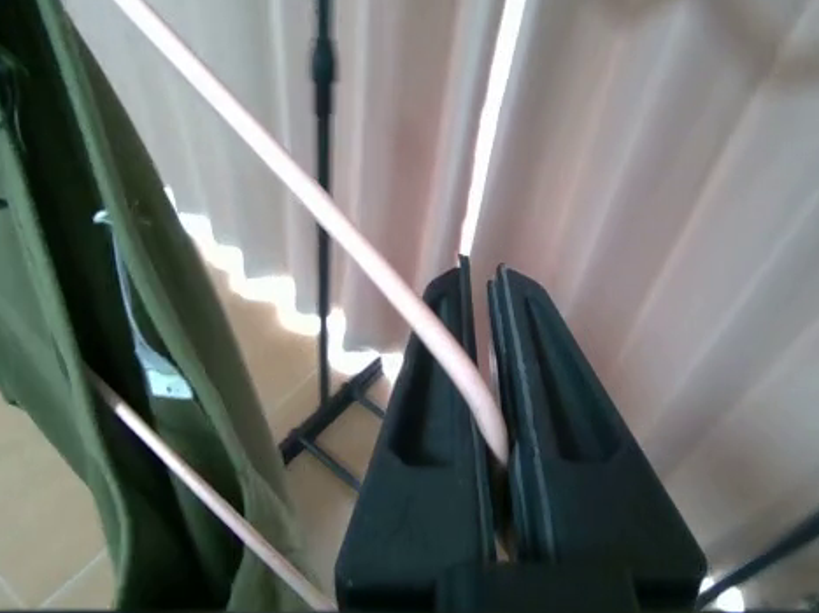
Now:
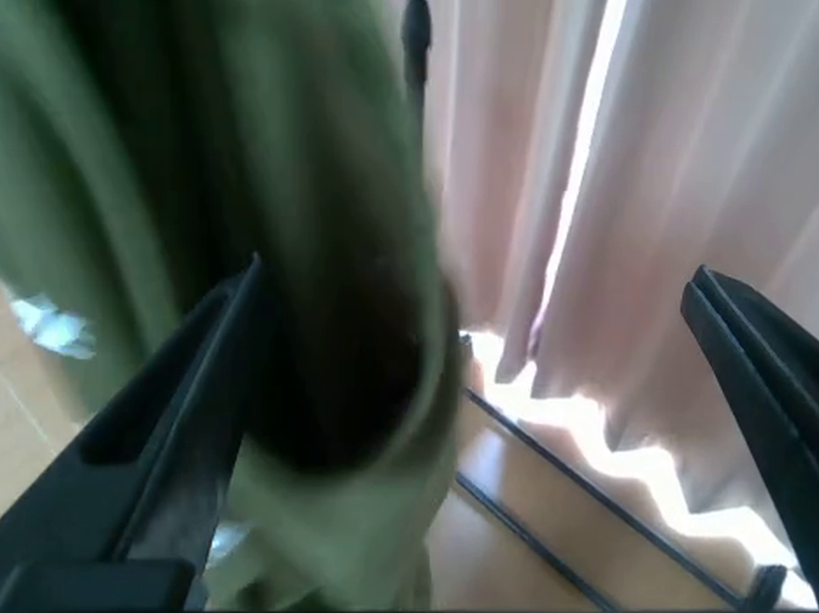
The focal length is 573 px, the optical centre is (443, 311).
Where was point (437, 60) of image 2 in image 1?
[344, 93]
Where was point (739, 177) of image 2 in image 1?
[611, 215]
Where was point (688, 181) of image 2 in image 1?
[570, 217]
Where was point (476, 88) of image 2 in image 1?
[381, 125]
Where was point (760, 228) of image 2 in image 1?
[631, 260]
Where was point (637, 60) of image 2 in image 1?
[523, 109]
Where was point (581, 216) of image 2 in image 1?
[478, 247]
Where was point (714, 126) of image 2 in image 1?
[590, 170]
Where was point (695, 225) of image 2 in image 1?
[577, 256]
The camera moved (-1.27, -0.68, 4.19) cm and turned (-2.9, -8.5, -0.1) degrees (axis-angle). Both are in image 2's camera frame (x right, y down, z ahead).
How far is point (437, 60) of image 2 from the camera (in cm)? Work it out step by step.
In image 1: (344, 93)
Lens distortion: small
Without the rotation = (344, 93) rotated by (2.9, 8.5, 0.1) degrees = (429, 62)
Parallax in x = 429 - 437 = -8 px, too small to triangulate
Depth ≈ 81.5 cm
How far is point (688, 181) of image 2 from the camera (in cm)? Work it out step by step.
In image 1: (570, 217)
Lens distortion: small
Without the rotation = (570, 217) rotated by (2.9, 8.5, 0.1) degrees = (665, 182)
Parallax in x = 665 - 688 = -23 px
Pixels from centre = 665 - 443 = 222 px
Depth = (focal length × move right - pixels from centre × move ahead) / parallax = (573 × (-1.27) - 222 × 4.19) / (-23) = (-727.71 - 930.18) / (-23) = -1657.89 / (-23) = 72.1 cm
